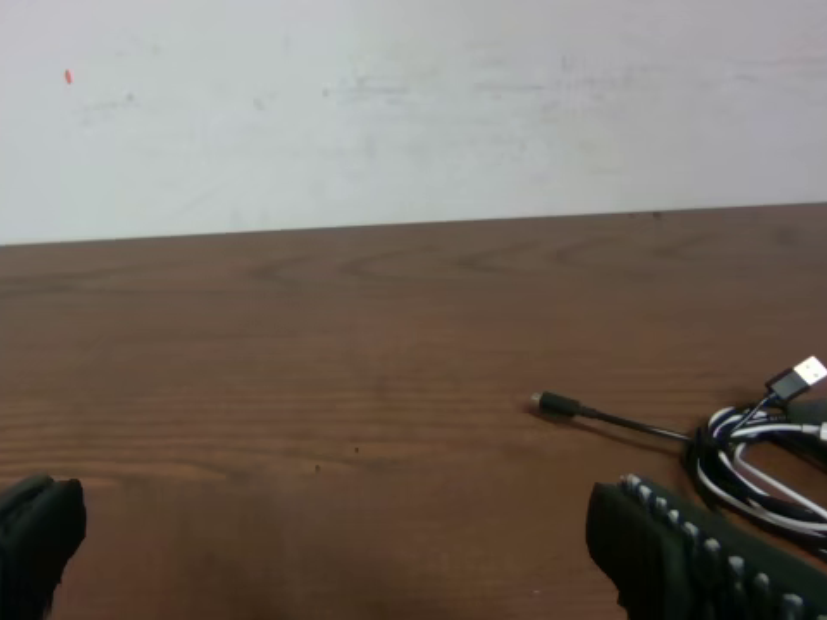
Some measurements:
What distance along the pointing axis separates the jaws from the plug @ (793, 381)?
Answer:
7.6 inches
Relative to my gripper, is the plug @ (793, 381) on the left or the right?
Answer:
right
